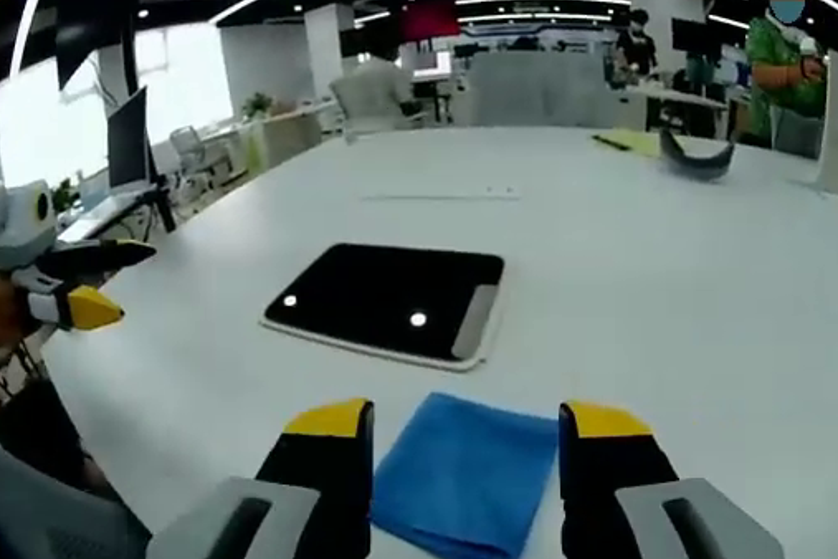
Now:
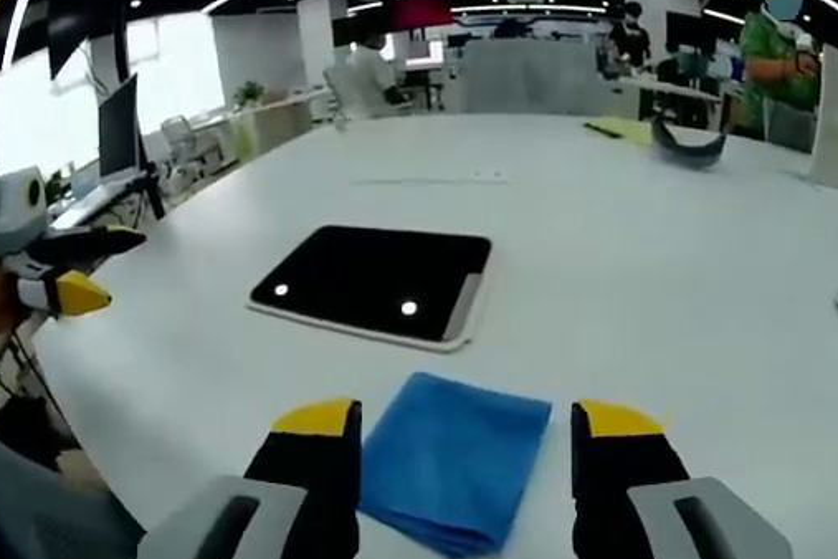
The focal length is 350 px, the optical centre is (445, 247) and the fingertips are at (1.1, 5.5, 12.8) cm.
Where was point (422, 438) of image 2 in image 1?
[440, 458]
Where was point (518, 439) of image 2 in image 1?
[533, 457]
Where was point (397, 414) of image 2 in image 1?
[414, 435]
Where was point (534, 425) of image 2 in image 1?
[549, 444]
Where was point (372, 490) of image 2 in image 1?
[390, 505]
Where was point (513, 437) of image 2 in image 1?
[528, 455]
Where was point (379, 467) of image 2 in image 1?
[397, 486]
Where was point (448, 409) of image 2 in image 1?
[465, 429]
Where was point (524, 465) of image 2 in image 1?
[539, 482]
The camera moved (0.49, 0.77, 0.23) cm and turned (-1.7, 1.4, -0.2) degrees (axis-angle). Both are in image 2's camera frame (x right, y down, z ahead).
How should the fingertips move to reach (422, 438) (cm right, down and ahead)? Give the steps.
Same point in image 1: (440, 458)
Lens distortion: too large to triangulate
Depth by eye ~ 18.0 cm
Right of the camera ~ -1.3 cm
Down from the camera ~ 11.0 cm
From the fingertips = (right, down, depth) - fingertips = (-1.3, 11.0, 18.0) - (1.1, 5.5, 12.8) = (-2.4, 5.5, 5.2) cm
Between the fingers? no
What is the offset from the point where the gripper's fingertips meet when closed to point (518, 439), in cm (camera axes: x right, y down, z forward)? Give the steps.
Same point in image 1: (533, 457)
Lens distortion: too large to triangulate
Depth by eye ~ 17.4 cm
Right of the camera ~ 4.1 cm
Down from the camera ~ 10.8 cm
From the fingertips = (right, down, depth) - fingertips = (4.1, 10.8, 17.4) - (1.1, 5.5, 12.8) = (3.0, 5.3, 4.6) cm
Between the fingers? no
